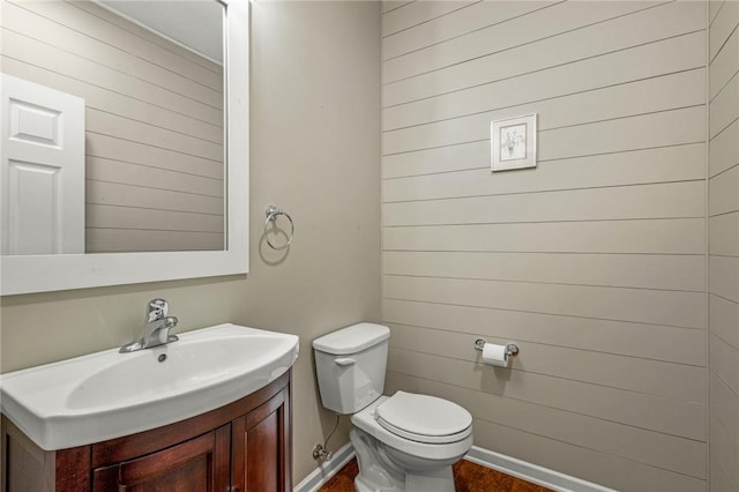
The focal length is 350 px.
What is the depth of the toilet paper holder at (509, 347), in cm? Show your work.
Opposite edges: (474, 344), (519, 350)
Actual size ≈ 22.4 cm
Size in pixels = sqrt((519 - 474)^2 + (350 - 344)^2) = 45 px
Depth = focal length * actual size / size in pixels = 350 * 22.4 / 45 = 174.2 cm
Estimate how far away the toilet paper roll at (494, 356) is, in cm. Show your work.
Opposite edges: (481, 356), (508, 356)
Actual size ≈ 13.2 cm
Size in pixels = 508 - 481 = 27 px
Depth = focal length * actual size / size in pixels = 350 * 13.2 / 27 = 171.1 cm
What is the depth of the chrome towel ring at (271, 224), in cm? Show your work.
Opposite edges: (276, 206), (276, 250)
Actual size ≈ 18.3 cm
Size in pixels = 250 - 206 = 44 px
Depth = focal length * actual size / size in pixels = 350 * 18.3 / 44 = 145.6 cm
